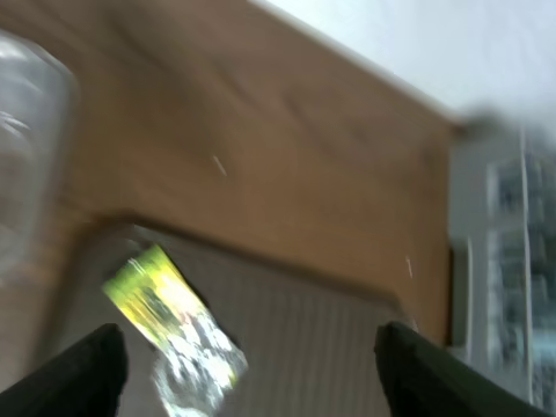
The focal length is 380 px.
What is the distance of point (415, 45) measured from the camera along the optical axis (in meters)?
0.497

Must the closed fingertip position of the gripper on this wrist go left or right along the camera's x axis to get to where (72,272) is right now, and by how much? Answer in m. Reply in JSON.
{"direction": "left", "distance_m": 0.150}

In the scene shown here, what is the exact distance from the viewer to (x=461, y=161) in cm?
58.2

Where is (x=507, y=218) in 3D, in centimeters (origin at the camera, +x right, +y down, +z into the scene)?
(29.3, 1.3, 50.3)

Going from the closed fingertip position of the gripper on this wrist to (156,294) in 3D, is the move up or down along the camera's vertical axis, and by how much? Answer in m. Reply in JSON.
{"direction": "down", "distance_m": 0.039}

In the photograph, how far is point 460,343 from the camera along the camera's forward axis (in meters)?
0.507

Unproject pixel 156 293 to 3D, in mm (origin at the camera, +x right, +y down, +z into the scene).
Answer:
(-103, 72, 311)

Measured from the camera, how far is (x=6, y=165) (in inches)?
10.40

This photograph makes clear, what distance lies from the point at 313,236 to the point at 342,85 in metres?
0.205

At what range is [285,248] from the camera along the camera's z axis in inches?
15.62

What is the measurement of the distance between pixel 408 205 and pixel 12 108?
1.519 feet

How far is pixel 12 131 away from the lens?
0.269 m

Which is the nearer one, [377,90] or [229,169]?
[229,169]

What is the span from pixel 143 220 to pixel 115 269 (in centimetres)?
4.7

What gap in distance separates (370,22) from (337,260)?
288 millimetres

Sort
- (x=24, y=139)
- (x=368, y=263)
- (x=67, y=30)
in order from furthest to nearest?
(x=368, y=263) > (x=67, y=30) > (x=24, y=139)

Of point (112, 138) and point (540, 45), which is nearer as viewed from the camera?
point (112, 138)

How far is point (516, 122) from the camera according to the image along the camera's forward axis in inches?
25.04

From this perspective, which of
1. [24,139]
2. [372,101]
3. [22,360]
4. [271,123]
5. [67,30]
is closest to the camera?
[22,360]

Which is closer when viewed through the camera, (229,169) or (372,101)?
(229,169)

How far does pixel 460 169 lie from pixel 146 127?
46.1 cm

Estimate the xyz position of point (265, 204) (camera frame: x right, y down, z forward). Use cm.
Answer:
(-1.4, -0.4, 39.2)

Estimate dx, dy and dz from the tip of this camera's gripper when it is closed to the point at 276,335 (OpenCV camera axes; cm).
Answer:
(0.6, 9.2, 27.8)

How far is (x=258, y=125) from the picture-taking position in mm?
403

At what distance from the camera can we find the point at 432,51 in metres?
0.505

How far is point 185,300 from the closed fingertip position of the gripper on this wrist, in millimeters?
246

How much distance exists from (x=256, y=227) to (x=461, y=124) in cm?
43.5
